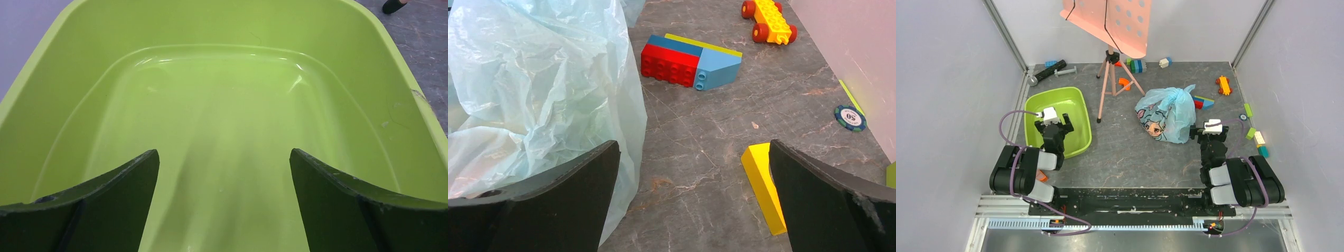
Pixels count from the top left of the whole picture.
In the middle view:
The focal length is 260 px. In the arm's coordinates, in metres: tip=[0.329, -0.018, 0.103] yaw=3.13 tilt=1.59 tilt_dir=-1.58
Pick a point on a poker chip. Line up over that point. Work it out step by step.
Poker chip: at (850, 118)
Spot straight below the gripper: (676, 205)
Error right in the picture ~ 0.207 m
Error up in the picture ~ 0.119 m
Picture right, in the arm's axes = (cos(yaw), sin(yaw)) = (cos(3.13), sin(3.13)) = (-1.000, 0.012)
Picture up, in the arm's axes = (-sin(yaw), cos(yaw)) = (-0.012, -1.000)
Move = error right * picture right + error up * picture up = 0.207 * (-1.000, 0.012) + 0.119 * (-0.012, -1.000) = (-0.208, -0.117) m
Target = tip + move = (0.329, -0.018) + (-0.208, -0.117) = (0.121, -0.135) m
Length of the move = sqrt((-0.208)**2 + (-0.117)**2) = 0.239 m
Lined up already (within 0.02 m)? 0.239 >= 0.02, so no
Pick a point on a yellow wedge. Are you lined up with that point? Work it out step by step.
Yellow wedge: at (763, 186)
Spot straight below the gripper: (676, 205)
Error right in the picture ~ 0.072 m
Error up in the picture ~ 0.014 m
Picture right, in the arm's axes = (cos(yaw), sin(yaw)) = (cos(3.13), sin(3.13)) = (-1.000, 0.012)
Picture up, in the arm's axes = (-sin(yaw), cos(yaw)) = (-0.012, -1.000)
Move = error right * picture right + error up * picture up = 0.072 * (-1.000, 0.012) + 0.014 * (-0.012, -1.000) = (-0.072, -0.013) m
Target = tip + move = (0.329, -0.018) + (-0.072, -0.013) = (0.257, -0.031) m
Length of the move = sqrt((-0.072)**2 + (-0.013)**2) = 0.073 m
Lined up (within 0.02 m)? 0.073 >= 0.02, so no
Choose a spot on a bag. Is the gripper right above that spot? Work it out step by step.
Bag: at (532, 79)
Spot straight below the gripper: (676, 205)
Error right in the picture ~ -0.087 m
Error up in the picture ~ 0.015 m
Picture right, in the arm's axes = (cos(yaw), sin(yaw)) = (cos(3.13), sin(3.13)) = (-1.000, 0.012)
Picture up, in the arm's axes = (-sin(yaw), cos(yaw)) = (-0.012, -1.000)
Move = error right * picture right + error up * picture up = -0.087 * (-1.000, 0.012) + 0.015 * (-0.012, -1.000) = (0.087, -0.016) m
Target = tip + move = (0.329, -0.018) + (0.087, -0.016) = (0.416, -0.034) m
Length of the move = sqrt(0.087**2 + (-0.016)**2) = 0.088 m
Lined up (within 0.02 m)? 0.088 >= 0.02, so no
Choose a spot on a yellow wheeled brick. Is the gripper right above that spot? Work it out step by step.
Yellow wheeled brick: at (768, 18)
Spot straight below the gripper: (676, 205)
Error right in the picture ~ 0.118 m
Error up in the picture ~ 0.274 m
Picture right, in the arm's axes = (cos(yaw), sin(yaw)) = (cos(3.13), sin(3.13)) = (-1.000, 0.012)
Picture up, in the arm's axes = (-sin(yaw), cos(yaw)) = (-0.012, -1.000)
Move = error right * picture right + error up * picture up = 0.118 * (-1.000, 0.012) + 0.274 * (-0.012, -1.000) = (-0.121, -0.273) m
Target = tip + move = (0.329, -0.018) + (-0.121, -0.273) = (0.208, -0.291) m
Length of the move = sqrt((-0.121)**2 + (-0.273)**2) = 0.299 m
Lined up (within 0.02 m)? 0.299 >= 0.02, so no
